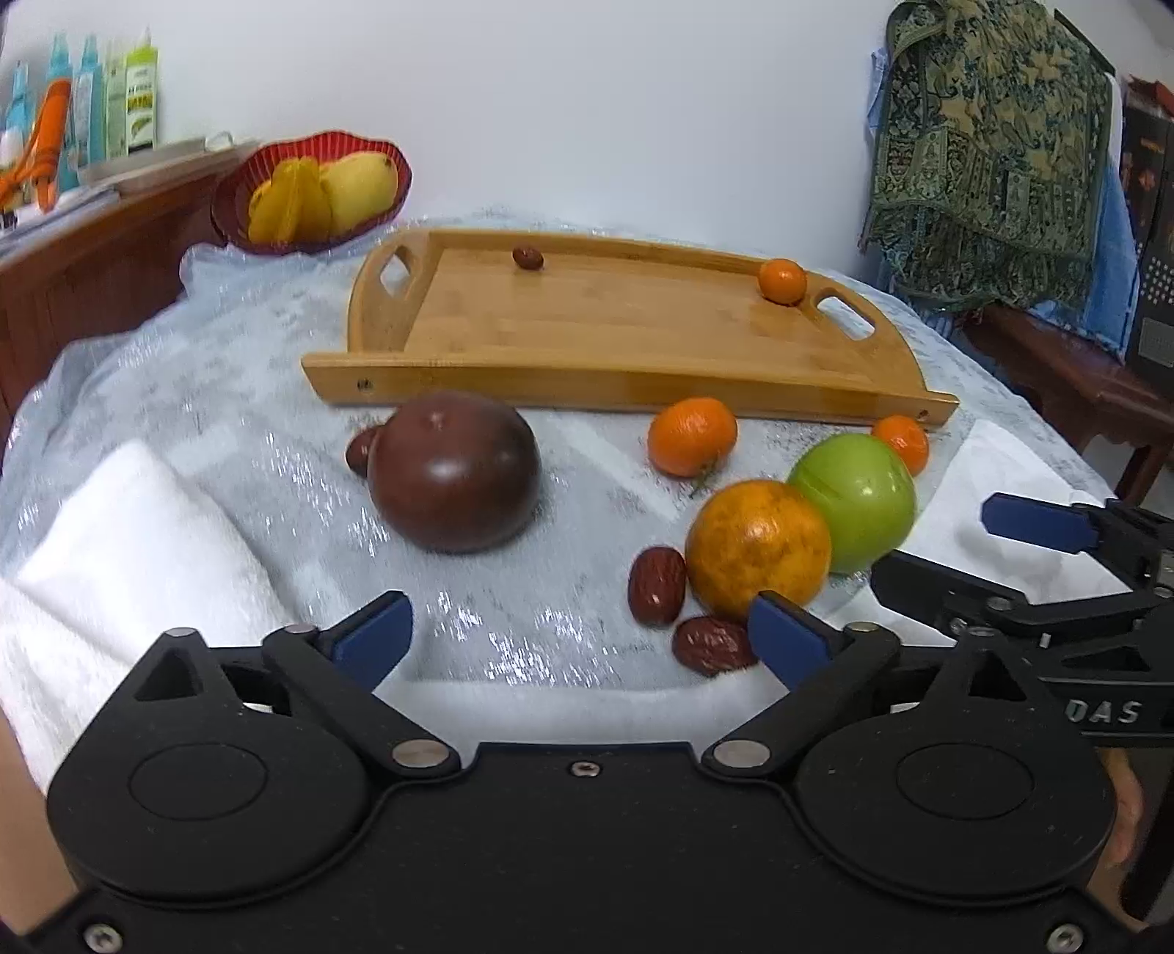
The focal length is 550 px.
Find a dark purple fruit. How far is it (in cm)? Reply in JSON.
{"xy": [453, 481], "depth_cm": 18.1}
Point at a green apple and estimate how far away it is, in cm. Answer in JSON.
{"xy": [855, 500], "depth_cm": 19.4}
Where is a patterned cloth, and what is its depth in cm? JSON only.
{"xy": [991, 147], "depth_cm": 59.5}
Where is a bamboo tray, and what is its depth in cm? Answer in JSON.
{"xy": [632, 382], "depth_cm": 26.4}
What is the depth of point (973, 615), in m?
0.118
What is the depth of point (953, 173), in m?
0.586
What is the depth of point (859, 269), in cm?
83.1
